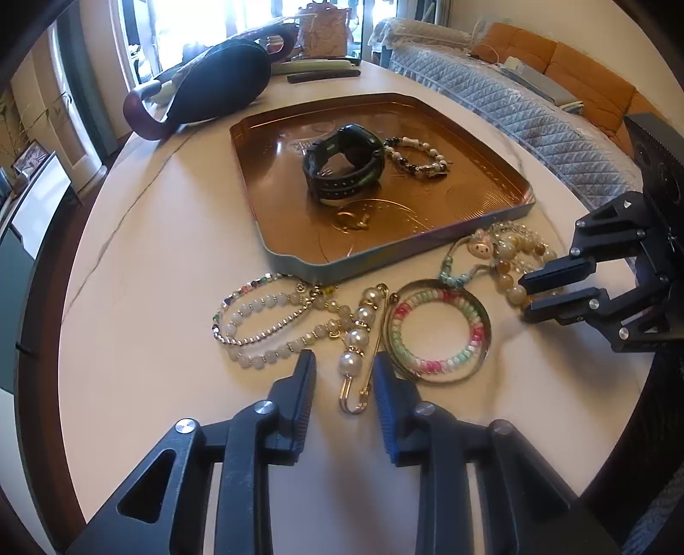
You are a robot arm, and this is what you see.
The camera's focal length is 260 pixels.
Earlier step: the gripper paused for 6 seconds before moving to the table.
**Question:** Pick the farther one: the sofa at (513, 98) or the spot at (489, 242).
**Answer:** The sofa at (513, 98).

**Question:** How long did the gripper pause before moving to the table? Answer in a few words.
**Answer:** 6 seconds

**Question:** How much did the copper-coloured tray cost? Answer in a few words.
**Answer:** Can't tell from the photo

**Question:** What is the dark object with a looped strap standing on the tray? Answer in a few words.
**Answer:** A wristwatch

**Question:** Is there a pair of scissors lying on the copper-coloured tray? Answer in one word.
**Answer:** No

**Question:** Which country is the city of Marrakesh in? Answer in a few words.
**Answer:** Morocco

